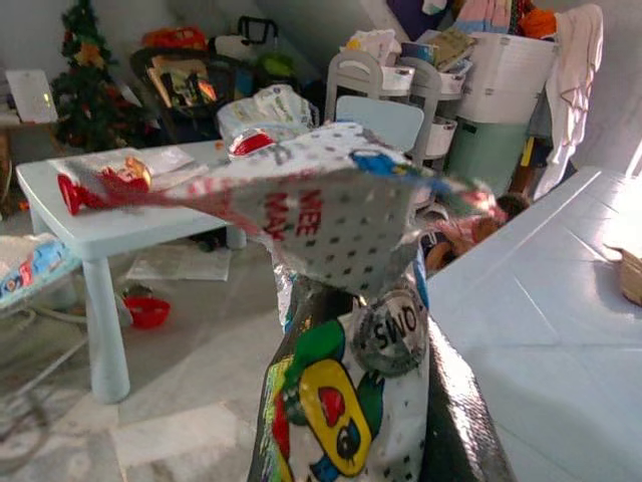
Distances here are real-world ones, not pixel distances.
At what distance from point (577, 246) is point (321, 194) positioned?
42.6 cm

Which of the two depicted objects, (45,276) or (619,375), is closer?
(619,375)

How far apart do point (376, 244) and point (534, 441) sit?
173 millimetres

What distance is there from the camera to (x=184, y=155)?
4.186 feet

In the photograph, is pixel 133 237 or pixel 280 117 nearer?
pixel 133 237

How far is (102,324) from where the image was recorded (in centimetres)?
93.3

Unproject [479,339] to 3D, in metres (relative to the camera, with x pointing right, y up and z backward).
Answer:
(0.098, -0.064, -0.253)

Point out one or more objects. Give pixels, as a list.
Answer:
- wrapper [340, 301]

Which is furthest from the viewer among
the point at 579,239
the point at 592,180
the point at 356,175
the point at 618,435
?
the point at 592,180

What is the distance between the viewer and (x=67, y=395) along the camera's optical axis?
104.1 cm

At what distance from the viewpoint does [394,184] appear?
0.237ft

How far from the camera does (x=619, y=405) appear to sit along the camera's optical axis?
0.219 meters

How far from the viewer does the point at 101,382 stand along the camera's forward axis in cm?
100.2

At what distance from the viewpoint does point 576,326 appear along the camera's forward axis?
281mm

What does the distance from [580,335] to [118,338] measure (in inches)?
38.83

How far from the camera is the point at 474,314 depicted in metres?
0.277

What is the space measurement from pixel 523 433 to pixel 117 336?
990 millimetres

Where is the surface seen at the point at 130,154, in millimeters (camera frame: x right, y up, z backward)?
(-605, 263, -1278)
